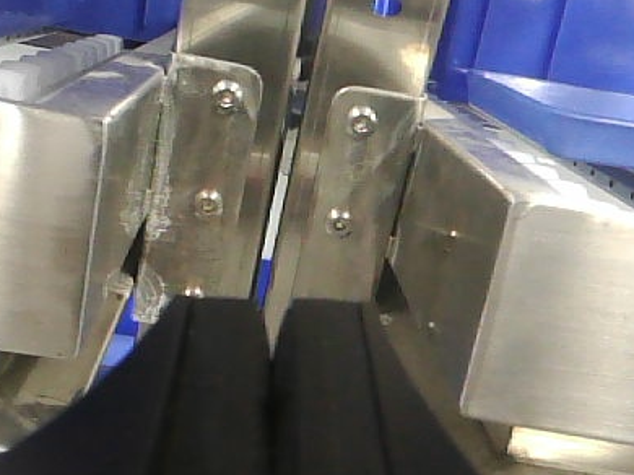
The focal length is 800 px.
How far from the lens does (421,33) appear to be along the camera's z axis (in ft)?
1.088

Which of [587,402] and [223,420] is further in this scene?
[587,402]

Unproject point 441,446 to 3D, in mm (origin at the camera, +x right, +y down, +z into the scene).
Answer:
(13, 21, 86)

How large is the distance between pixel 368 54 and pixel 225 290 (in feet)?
0.409

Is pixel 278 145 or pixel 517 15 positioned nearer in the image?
pixel 278 145

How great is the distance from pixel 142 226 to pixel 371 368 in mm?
263

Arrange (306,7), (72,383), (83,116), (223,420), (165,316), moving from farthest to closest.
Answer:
(306,7) > (72,383) > (83,116) > (165,316) > (223,420)

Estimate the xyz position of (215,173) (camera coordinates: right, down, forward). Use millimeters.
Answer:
(-44, -28, 347)

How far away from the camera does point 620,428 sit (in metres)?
0.247

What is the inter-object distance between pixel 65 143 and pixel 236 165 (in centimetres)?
14.3

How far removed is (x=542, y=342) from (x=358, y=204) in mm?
133

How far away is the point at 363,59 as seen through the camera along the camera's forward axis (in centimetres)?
33.5

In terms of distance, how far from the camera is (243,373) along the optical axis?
0.095m

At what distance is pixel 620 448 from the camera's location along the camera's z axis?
28.8 cm

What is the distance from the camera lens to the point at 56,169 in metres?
0.210

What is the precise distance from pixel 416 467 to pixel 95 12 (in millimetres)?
603

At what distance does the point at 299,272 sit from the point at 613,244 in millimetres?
158

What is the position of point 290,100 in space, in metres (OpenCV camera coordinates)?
(-0.011, -0.059, 0.342)

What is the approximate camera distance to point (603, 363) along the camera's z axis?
242mm

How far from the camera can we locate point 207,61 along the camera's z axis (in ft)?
1.070

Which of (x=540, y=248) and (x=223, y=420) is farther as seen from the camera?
(x=540, y=248)

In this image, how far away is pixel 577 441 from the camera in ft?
0.920

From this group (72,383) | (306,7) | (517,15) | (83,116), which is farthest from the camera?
(517,15)
